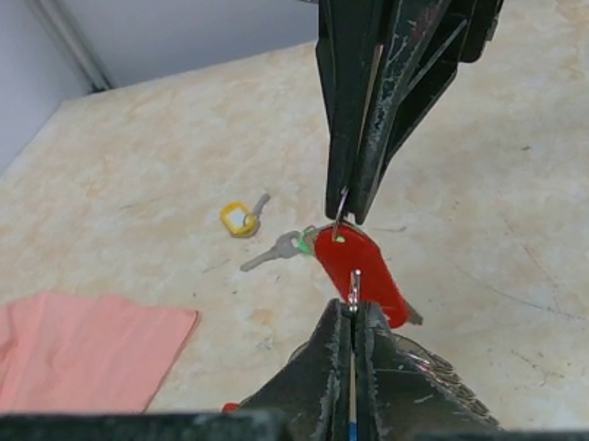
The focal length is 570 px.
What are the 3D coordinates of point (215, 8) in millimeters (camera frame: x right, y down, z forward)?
(-104, -284, 787)

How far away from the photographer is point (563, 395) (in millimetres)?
280

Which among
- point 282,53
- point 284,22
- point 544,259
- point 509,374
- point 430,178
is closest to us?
point 509,374

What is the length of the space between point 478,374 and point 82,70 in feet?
2.544

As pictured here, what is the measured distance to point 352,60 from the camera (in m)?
0.160

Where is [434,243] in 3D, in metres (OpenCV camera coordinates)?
(0.098, 0.016, 0.392)

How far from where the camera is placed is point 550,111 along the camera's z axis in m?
0.451

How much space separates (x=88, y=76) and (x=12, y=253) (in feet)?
1.298

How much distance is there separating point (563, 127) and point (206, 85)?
0.444 metres

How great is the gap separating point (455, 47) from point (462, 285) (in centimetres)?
19.6

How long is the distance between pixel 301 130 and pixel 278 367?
0.273 metres

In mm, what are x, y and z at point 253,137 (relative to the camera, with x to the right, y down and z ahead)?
(-40, -83, 589)

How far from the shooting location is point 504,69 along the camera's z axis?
0.520 metres

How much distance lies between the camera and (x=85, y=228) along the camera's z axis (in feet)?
1.887

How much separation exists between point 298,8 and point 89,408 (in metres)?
0.565

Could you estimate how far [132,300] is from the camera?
46.7 cm

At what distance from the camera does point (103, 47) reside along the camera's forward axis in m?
0.870

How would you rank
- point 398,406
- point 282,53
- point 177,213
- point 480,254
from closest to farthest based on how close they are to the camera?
point 398,406 < point 480,254 < point 177,213 < point 282,53

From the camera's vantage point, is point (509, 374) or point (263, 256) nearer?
point (509, 374)

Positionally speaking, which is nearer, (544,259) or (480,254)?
(544,259)

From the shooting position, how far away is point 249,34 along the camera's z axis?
80.2cm

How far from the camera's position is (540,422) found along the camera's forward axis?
0.901 feet

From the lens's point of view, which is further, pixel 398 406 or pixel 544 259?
pixel 544 259
